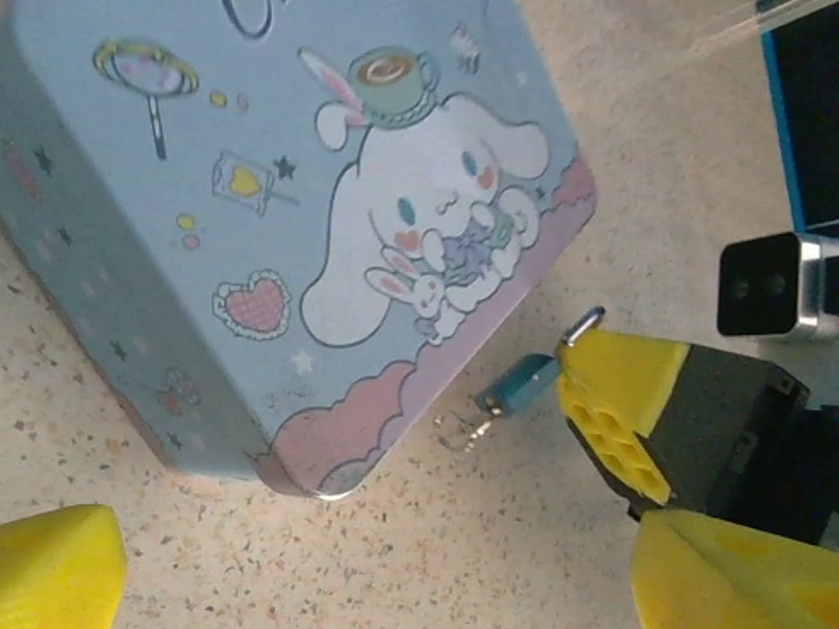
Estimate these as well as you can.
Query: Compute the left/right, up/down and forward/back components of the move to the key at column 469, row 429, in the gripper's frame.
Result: right: 41 mm, down: 114 mm, forward: 171 mm
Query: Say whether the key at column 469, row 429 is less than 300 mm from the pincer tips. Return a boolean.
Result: true
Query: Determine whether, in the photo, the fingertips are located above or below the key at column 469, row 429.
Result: below
